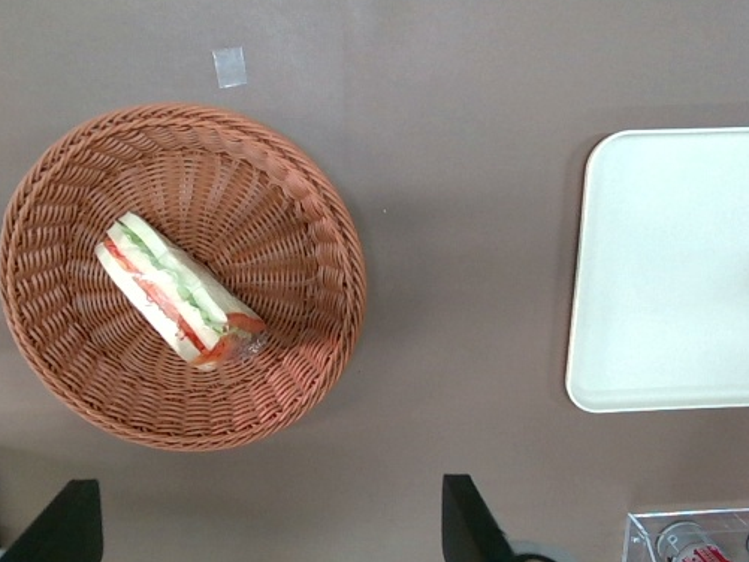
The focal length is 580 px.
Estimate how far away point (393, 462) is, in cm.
57.9
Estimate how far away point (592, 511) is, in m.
0.599
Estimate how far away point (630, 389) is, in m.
0.558
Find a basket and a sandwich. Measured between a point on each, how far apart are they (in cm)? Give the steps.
Basket: at (127, 422), depth ≈ 50.5 cm
Sandwich: at (180, 292), depth ≈ 42.5 cm
Difference in the image plane ≈ 13.3 cm
Depth difference = 50.5 - 42.5 = 8.0 cm
Total distance = √(difference in the image plane² + depth difference²) = √(13.3² + 8.0²) = 15.5 cm
